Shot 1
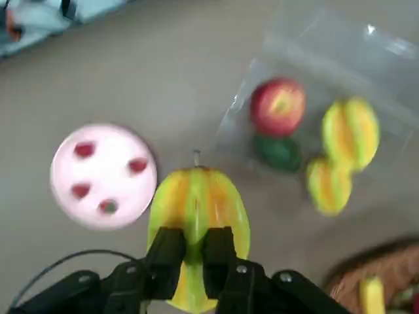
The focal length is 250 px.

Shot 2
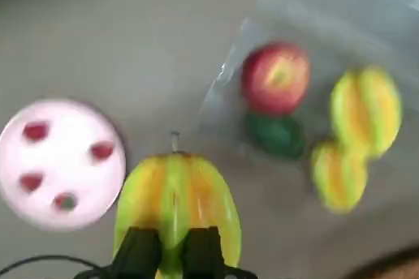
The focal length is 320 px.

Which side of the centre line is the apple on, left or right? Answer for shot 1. Right
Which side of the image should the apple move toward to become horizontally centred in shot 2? Left
